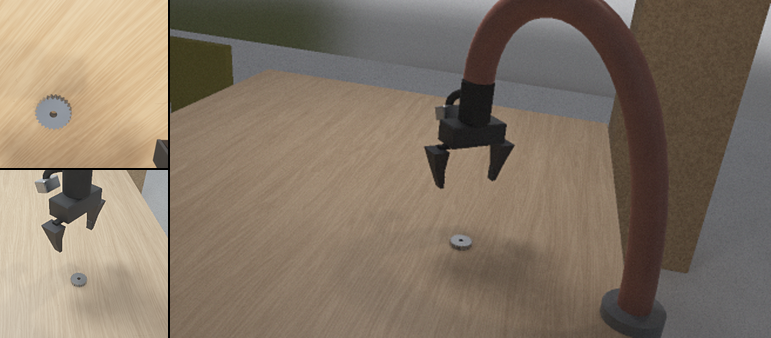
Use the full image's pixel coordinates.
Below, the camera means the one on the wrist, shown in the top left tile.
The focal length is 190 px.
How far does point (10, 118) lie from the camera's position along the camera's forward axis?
0.658ft

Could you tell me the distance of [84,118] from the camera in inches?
8.09

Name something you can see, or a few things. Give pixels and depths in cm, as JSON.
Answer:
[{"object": "gear", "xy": [52, 117], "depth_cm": 19.3}]

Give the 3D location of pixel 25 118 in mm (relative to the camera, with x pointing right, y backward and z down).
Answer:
(-63, -202, 36)

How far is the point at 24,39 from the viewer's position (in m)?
0.172

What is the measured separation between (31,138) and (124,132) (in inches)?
4.08

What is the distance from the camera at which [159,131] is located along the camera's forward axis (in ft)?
0.710

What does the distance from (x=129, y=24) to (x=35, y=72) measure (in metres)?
0.098

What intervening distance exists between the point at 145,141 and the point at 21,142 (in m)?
0.140

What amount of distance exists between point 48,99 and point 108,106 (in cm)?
6.3

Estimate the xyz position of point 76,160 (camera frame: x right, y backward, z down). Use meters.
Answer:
(-0.009, -0.225, 0.091)

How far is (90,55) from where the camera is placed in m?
0.181

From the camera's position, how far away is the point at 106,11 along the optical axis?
0.551ft

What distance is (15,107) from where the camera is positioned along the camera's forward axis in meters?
0.196

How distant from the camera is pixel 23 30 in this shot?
0.170 m
